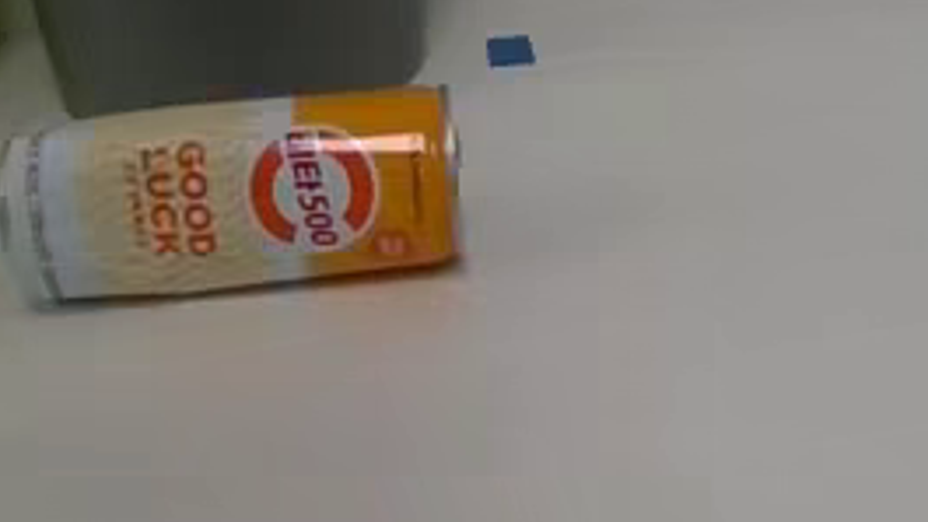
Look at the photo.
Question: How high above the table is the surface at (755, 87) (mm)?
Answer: 0 mm

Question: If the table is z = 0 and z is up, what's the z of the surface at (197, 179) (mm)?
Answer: 41 mm

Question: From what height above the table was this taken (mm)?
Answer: 193 mm

